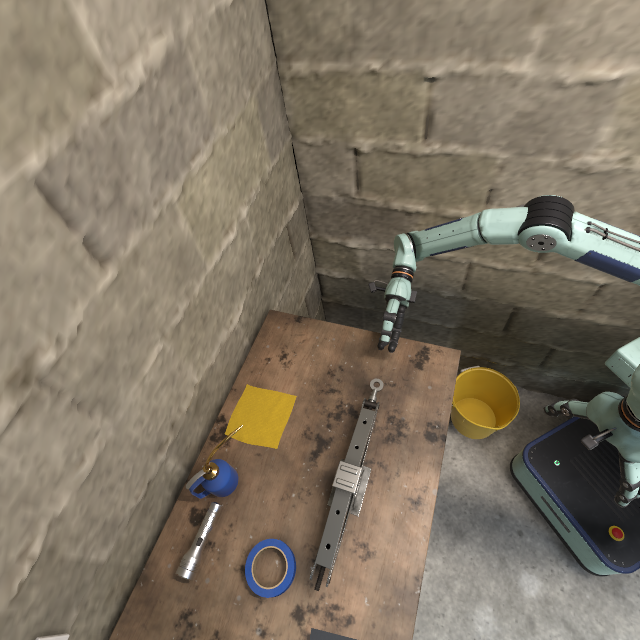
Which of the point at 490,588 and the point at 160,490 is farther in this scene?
the point at 490,588

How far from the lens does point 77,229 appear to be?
611 mm

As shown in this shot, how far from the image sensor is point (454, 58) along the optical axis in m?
0.922

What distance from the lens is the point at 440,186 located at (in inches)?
47.71

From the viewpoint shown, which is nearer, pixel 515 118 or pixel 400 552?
pixel 400 552

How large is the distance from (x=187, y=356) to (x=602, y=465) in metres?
1.563

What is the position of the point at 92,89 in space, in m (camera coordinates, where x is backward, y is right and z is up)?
(-0.589, -0.336, 0.341)

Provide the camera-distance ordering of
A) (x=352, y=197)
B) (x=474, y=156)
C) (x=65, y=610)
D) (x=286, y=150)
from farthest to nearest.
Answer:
(x=352, y=197) > (x=286, y=150) > (x=474, y=156) > (x=65, y=610)

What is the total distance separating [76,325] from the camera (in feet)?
2.091

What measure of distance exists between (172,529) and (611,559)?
1.425 m

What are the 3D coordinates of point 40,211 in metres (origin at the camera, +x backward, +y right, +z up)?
(-0.551, -0.386, 0.150)

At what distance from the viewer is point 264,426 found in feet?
3.622

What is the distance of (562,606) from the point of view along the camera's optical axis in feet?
4.890

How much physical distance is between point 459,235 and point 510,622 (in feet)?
4.840

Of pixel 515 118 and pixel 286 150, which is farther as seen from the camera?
pixel 286 150

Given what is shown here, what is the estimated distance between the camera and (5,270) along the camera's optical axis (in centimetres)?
52.3

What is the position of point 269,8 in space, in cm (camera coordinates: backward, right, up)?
(-96.9, -12.3, 75.8)

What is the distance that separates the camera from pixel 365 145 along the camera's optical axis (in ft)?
3.831

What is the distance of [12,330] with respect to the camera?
0.547 meters

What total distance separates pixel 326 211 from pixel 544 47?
773mm

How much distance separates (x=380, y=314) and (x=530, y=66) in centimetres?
113.1

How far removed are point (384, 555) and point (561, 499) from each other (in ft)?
3.080

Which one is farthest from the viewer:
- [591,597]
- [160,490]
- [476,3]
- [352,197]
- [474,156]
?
[591,597]
